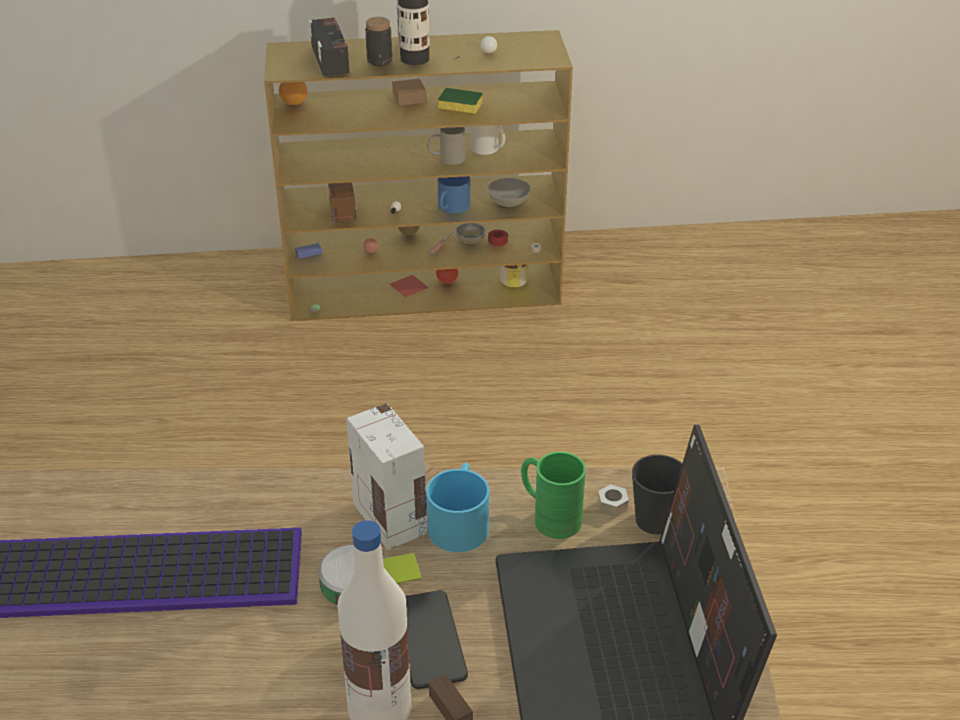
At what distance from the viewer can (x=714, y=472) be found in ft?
5.12

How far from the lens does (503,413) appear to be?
3.38 metres

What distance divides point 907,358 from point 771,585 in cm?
98.2

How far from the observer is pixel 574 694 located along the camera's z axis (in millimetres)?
1554

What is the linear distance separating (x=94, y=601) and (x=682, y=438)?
1.93m

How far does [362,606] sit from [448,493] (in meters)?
0.41

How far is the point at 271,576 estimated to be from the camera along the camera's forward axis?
5.566 feet

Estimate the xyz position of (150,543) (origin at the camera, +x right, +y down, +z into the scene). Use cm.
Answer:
(-44.4, 24.7, 174.3)

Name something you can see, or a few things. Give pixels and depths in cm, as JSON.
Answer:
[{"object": "box", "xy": [388, 474], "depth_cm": 167.5}, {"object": "bottle", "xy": [374, 634], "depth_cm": 141.5}]

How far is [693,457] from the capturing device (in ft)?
5.33

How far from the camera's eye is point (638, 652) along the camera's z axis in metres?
1.60

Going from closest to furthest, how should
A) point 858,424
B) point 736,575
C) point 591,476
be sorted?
point 736,575, point 591,476, point 858,424

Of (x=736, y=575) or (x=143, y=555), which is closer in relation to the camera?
(x=736, y=575)

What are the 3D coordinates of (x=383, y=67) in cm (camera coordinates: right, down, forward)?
(-24.7, -74.8, 330.7)

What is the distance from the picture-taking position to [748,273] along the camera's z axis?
3896 mm

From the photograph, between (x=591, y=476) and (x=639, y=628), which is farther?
(x=591, y=476)

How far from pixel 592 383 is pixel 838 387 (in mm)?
659

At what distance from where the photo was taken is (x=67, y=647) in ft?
5.33
